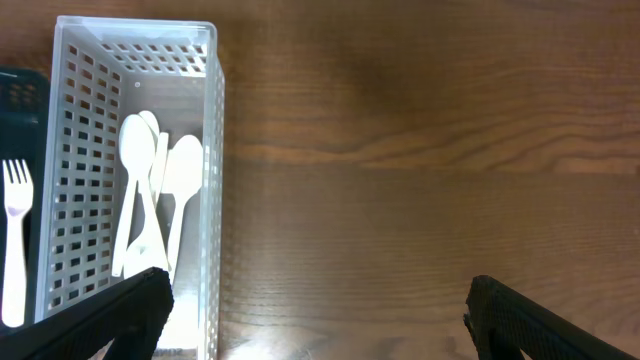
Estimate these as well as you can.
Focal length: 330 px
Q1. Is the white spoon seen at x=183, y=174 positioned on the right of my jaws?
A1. No

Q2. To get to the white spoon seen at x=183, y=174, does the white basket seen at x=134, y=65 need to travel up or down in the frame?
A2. Down

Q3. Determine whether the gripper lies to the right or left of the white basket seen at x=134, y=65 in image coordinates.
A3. Right

